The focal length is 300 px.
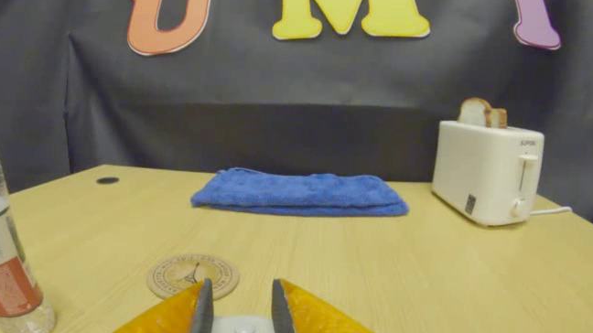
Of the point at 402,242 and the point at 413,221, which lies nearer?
the point at 402,242

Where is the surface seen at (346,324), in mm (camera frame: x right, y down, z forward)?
(22, 66, 98)

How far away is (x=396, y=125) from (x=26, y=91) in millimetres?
1049

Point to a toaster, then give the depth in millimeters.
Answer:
(487, 174), 371 millimeters

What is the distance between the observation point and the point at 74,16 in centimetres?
64.7

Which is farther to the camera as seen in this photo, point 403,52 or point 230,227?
point 403,52

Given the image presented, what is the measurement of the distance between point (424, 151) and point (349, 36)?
12.01 inches

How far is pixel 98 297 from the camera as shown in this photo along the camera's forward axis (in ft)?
0.665

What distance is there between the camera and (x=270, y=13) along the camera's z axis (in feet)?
2.005

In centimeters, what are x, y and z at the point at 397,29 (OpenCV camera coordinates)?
(21.9, -31.2, 53.6)

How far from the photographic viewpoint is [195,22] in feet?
2.165

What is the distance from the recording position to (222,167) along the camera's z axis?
71.0cm

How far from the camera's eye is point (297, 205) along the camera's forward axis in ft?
1.635

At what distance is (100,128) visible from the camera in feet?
2.549

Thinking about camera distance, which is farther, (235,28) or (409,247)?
(235,28)

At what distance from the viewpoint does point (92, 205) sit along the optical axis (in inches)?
17.93

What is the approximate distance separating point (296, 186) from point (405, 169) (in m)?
0.240

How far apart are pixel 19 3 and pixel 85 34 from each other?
385 mm
